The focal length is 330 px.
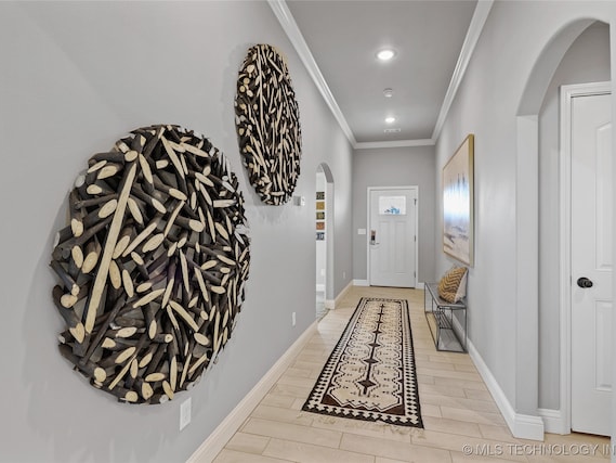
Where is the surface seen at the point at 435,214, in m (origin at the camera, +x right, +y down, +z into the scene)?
(2.36, -0.32, 6.05)

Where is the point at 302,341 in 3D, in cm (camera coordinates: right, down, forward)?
(-5, 106, 321)

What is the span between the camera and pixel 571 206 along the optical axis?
1.85 m

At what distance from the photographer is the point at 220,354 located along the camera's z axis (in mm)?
1692

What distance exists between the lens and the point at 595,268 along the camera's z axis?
1828 millimetres

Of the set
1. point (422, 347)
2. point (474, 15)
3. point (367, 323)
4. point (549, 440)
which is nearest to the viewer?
point (549, 440)

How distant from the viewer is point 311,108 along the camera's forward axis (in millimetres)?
3477

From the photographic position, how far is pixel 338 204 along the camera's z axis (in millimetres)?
5160

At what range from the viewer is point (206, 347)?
4.74 feet

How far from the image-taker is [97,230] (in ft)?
3.22

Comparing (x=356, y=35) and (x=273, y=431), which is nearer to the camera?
(x=273, y=431)

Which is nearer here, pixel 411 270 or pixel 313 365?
pixel 313 365

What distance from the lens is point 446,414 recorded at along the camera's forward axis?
2083 mm

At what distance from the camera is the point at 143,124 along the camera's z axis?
1.24 metres

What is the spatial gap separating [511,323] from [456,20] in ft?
7.59

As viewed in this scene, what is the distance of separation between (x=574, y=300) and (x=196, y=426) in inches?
83.7

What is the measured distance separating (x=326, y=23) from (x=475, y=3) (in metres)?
1.11

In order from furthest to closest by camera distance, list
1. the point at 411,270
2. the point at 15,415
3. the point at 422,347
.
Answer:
the point at 411,270
the point at 422,347
the point at 15,415

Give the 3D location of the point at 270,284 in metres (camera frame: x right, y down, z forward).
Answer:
(-0.27, 0.38, 2.40)

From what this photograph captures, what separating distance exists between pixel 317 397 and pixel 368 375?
20.3 inches

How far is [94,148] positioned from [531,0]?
6.85 ft

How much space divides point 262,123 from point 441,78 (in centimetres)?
255
